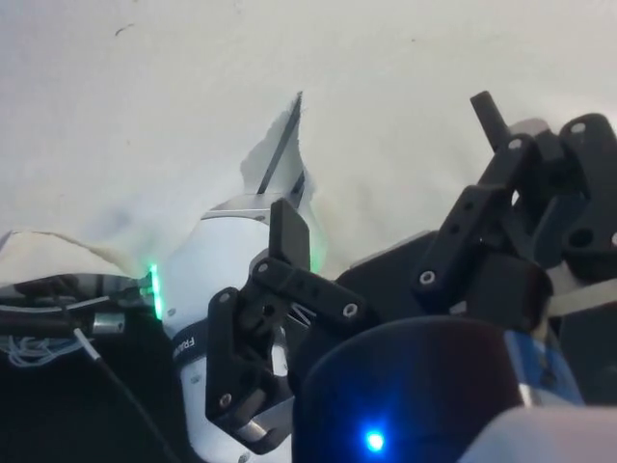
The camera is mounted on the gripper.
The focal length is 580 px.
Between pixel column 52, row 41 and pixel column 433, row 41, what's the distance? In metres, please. 0.293
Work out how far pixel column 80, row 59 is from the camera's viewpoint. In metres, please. 0.423
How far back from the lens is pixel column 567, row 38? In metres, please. 0.524
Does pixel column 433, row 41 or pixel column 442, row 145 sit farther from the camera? pixel column 442, row 145
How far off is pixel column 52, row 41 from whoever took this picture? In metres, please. 0.404
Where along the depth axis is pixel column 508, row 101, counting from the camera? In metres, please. 0.590
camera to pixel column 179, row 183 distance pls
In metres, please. 0.574
